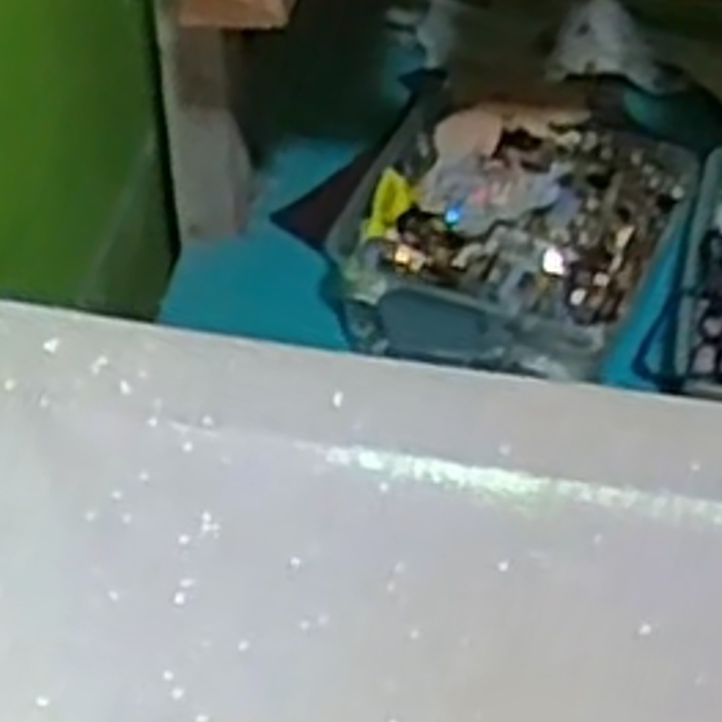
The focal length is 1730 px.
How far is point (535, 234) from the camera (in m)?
0.901
